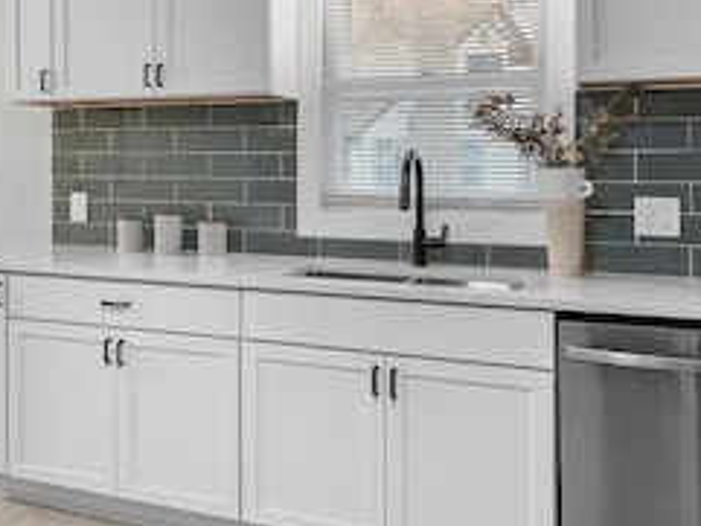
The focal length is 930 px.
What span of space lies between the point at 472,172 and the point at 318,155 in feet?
1.88

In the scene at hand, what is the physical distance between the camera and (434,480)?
2.91 m

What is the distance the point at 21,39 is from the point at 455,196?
181 centimetres

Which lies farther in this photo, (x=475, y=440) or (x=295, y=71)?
(x=295, y=71)

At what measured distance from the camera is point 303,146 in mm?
3600

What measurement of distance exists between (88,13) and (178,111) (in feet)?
1.82

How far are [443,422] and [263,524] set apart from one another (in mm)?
692

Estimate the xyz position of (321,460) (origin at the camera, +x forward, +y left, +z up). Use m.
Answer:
(3.01, 0.11, -0.61)

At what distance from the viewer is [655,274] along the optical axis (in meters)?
3.28

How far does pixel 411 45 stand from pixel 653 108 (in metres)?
0.83

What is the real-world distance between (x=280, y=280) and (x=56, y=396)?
0.97 metres

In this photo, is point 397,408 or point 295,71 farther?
point 295,71

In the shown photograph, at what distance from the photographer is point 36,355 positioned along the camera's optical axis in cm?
328

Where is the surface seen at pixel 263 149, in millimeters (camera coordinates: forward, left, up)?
(3653, 351, 448)

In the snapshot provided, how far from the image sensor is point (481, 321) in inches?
111

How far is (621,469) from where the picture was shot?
277cm

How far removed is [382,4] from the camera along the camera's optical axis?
3480 mm

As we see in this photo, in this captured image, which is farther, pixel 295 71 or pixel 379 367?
pixel 295 71

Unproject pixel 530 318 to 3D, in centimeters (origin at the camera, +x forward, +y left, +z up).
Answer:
(280, -48, -15)

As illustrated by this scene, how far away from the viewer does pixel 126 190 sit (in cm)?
385

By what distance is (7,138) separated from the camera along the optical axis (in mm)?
4020
